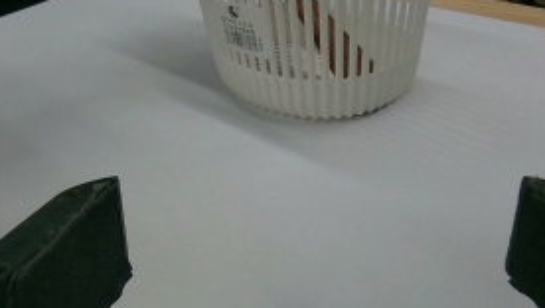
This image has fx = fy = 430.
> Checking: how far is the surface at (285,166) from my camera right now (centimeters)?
Around 24.5 centimeters.
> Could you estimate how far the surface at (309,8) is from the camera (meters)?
Around 0.225 meters.
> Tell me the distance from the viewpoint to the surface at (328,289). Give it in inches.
Around 7.1 inches.
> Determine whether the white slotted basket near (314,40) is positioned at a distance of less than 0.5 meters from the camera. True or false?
True.
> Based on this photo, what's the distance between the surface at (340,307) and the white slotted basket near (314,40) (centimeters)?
Around 14.2 centimeters.
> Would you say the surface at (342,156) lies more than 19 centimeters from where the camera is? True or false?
True.
